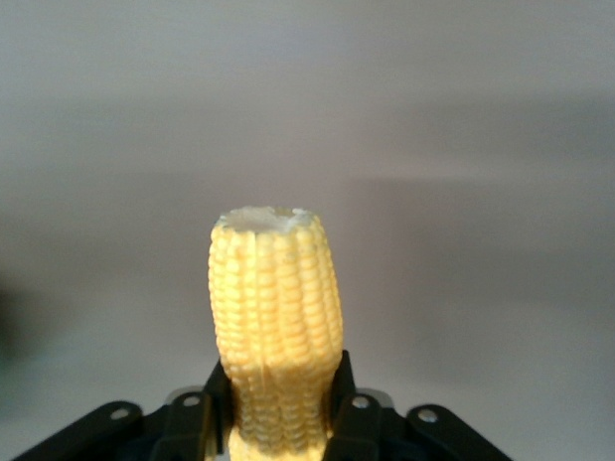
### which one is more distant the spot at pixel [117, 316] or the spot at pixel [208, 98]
The spot at pixel [117, 316].

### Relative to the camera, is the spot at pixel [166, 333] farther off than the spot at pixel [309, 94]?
Yes.

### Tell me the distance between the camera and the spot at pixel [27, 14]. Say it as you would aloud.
Twenty-five centimetres.

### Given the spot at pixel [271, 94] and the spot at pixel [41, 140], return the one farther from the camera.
The spot at pixel [41, 140].

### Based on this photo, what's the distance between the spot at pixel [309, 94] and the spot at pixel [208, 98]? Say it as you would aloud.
Seven centimetres.

